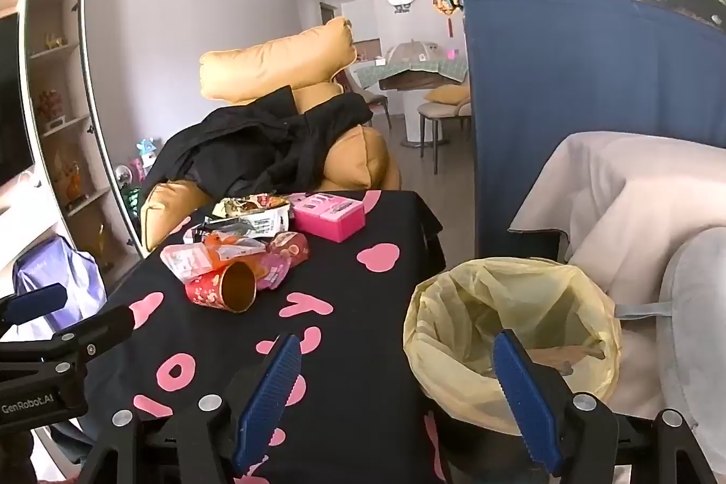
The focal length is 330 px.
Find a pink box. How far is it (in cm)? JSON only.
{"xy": [332, 217], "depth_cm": 51.5}
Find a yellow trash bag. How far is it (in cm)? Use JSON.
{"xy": [548, 302], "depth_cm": 37.0}
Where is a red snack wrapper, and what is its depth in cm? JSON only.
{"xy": [293, 246], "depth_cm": 48.9}
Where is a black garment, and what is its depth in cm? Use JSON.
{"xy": [255, 147], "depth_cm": 81.6}
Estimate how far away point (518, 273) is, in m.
0.395
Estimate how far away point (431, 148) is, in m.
2.788
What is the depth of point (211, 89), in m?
1.054
